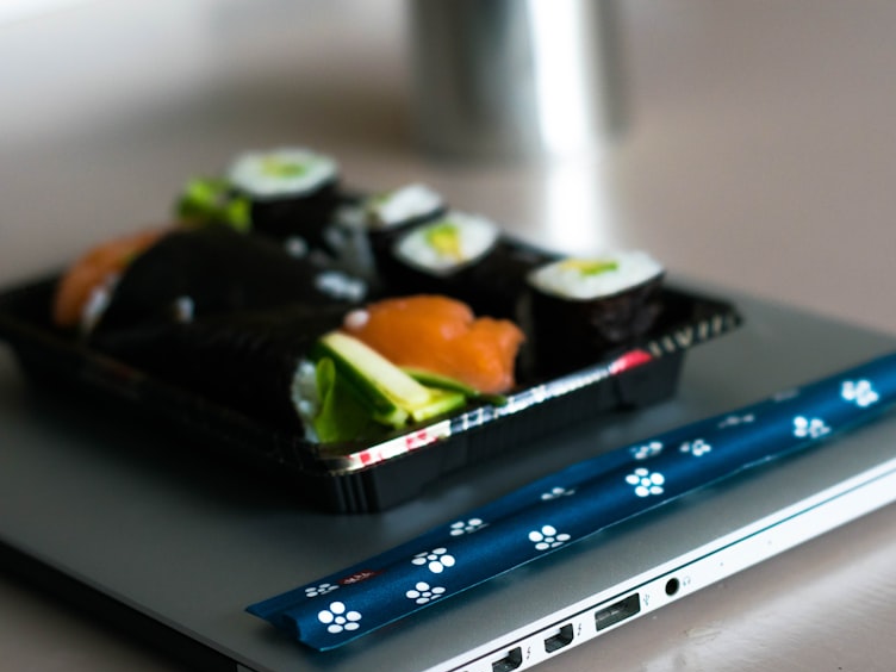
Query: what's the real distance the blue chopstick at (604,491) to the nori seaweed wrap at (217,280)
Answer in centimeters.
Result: Close to 16.3 cm.
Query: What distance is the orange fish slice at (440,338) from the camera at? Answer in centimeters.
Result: Around 62.3 cm.
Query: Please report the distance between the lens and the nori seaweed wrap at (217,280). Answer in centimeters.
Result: It's roughly 69.1 cm from the lens.
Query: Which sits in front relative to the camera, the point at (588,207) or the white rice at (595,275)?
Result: the white rice at (595,275)
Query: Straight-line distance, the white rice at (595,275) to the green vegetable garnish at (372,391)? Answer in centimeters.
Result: It comes to 7.2 cm.
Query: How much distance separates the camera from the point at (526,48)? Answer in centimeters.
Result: 89.8 cm, roughly.
